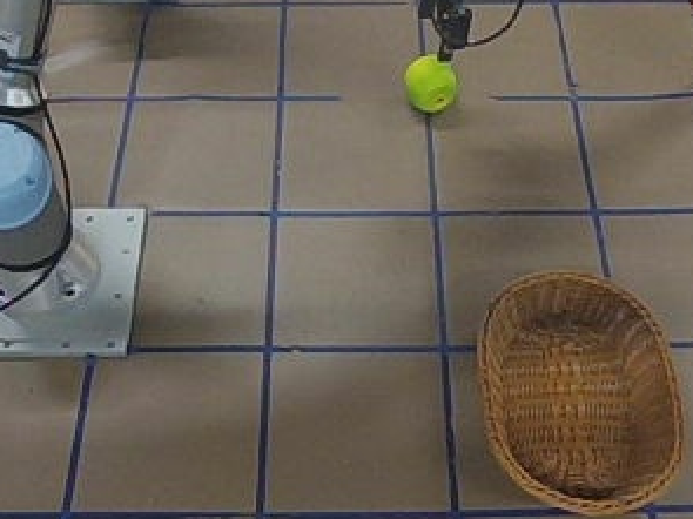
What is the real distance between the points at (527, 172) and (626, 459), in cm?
50.2
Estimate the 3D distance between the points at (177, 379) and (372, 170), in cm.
46.0
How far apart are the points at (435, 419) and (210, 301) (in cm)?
36.2
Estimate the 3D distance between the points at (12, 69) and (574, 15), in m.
0.97
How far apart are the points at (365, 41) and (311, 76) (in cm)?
13.0
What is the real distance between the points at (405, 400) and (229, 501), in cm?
26.5
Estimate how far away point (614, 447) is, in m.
1.09
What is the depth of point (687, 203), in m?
1.30
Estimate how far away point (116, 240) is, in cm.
126.4
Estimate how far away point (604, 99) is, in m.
1.41
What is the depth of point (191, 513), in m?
1.06
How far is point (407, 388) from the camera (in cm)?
115.0
